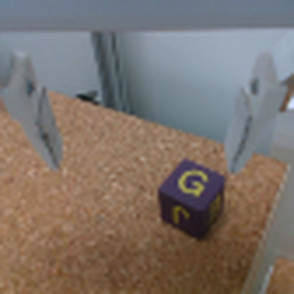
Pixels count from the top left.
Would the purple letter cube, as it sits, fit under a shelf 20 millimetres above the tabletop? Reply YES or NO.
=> NO.
